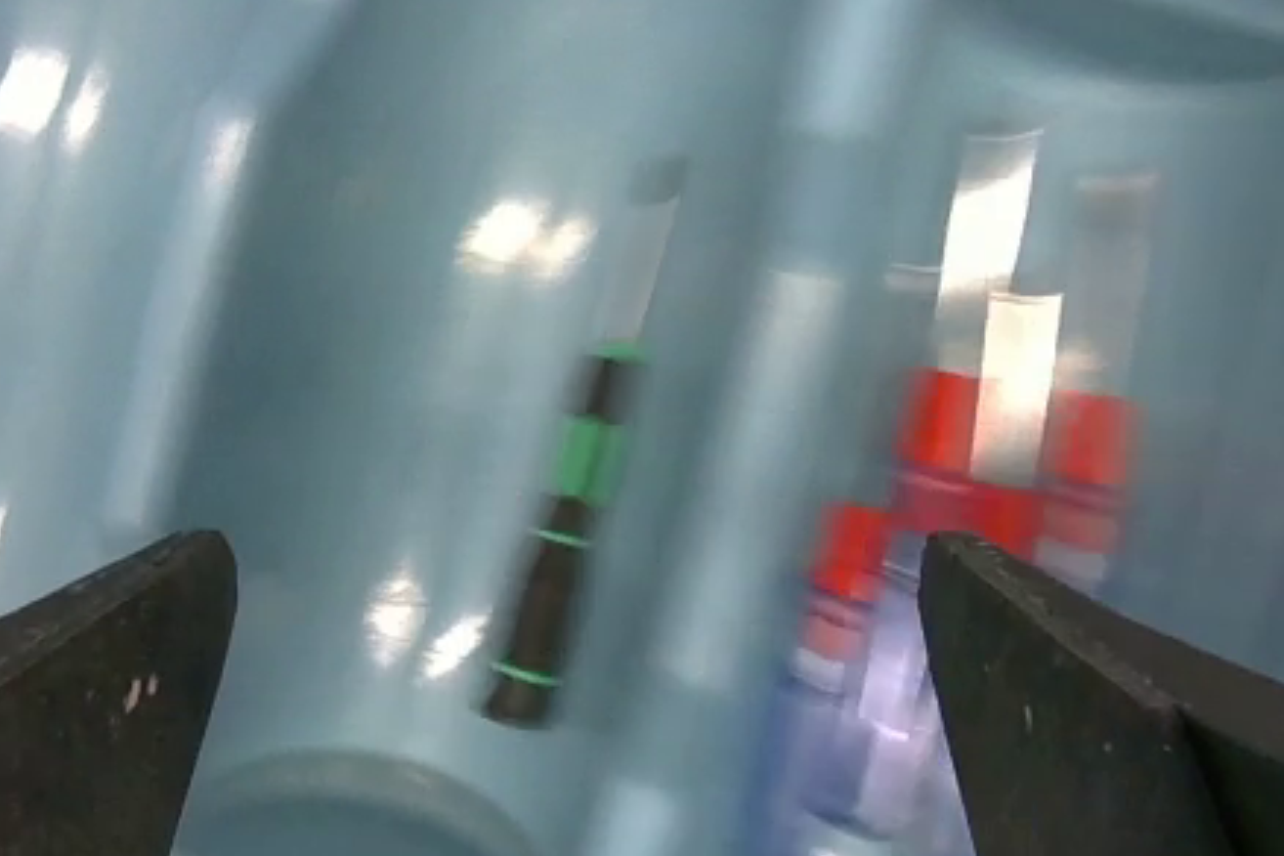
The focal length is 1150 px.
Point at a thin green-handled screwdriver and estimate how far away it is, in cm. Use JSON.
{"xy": [529, 669], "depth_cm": 29.4}
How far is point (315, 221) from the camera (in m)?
0.26
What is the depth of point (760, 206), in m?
0.26
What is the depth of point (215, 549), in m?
0.14
